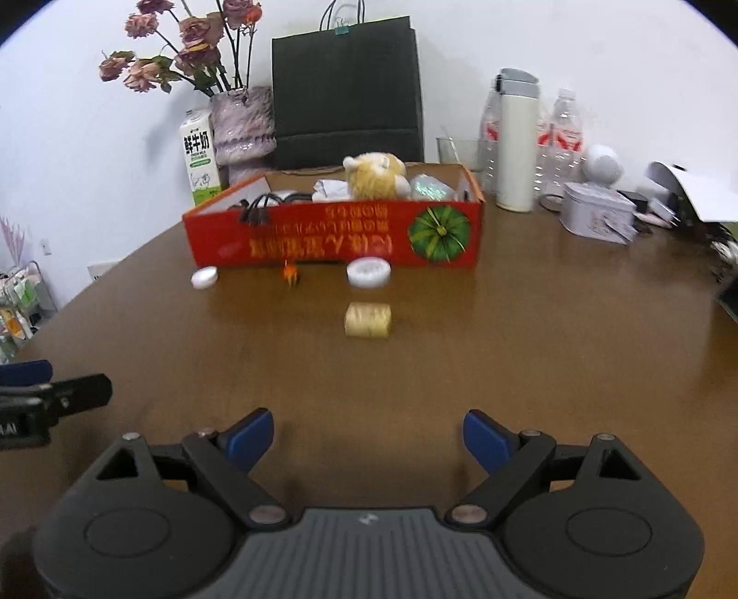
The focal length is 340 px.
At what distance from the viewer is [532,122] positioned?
0.399m

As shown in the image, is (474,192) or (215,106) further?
(215,106)

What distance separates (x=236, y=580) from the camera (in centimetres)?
3.7

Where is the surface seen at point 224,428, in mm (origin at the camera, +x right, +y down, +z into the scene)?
(-87, 58, 186)

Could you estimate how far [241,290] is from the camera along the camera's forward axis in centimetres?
32.2

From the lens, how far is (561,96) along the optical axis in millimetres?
440

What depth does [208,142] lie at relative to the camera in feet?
1.831

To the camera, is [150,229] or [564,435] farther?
[150,229]

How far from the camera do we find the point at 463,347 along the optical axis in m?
0.231

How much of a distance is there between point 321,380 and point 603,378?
19.1cm

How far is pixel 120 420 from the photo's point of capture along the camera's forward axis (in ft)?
0.620

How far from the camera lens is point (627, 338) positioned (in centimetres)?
22.3

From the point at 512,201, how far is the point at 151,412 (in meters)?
0.533

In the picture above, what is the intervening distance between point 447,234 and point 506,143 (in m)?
0.267

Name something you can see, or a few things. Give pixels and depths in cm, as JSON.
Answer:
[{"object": "white flask", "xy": [517, 143], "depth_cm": 42.3}, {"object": "red cardboard box", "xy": [332, 240], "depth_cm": 32.8}, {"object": "yellow plush toy", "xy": [376, 175], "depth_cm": 27.8}, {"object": "tin", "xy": [595, 212], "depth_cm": 38.0}, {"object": "small orange toy", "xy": [291, 274], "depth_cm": 31.7}]

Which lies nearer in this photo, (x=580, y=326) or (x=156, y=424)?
(x=156, y=424)

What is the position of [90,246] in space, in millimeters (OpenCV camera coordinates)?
(-1032, -307, 918)

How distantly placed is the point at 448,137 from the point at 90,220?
3.793 feet
